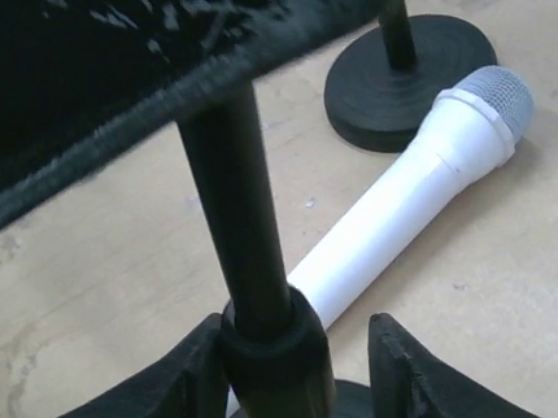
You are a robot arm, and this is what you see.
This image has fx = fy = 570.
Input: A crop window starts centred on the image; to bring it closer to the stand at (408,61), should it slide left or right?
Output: Right
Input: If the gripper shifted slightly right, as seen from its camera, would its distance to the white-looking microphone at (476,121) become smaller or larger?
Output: Smaller
